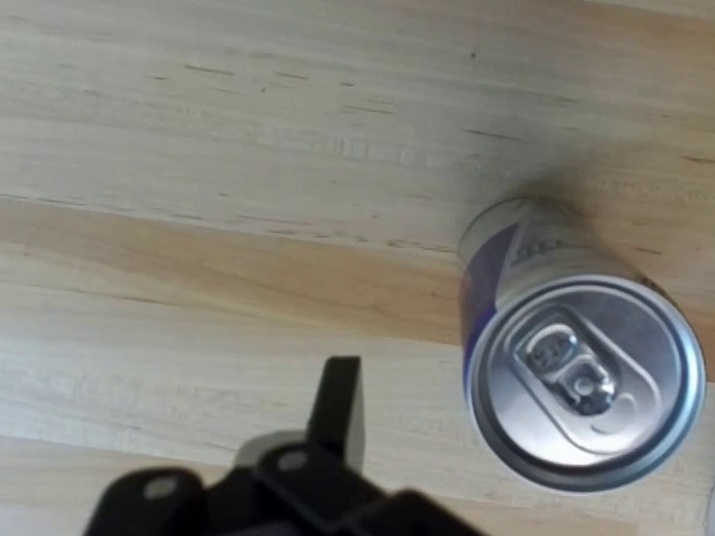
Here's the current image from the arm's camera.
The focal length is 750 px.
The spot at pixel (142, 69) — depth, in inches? About 11.9 inches.
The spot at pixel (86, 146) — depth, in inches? About 12.2 inches.
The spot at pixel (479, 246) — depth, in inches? About 10.3 inches.
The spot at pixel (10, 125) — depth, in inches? About 12.3 inches.
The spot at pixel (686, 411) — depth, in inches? About 6.6 inches.
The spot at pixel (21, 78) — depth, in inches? About 12.1 inches.
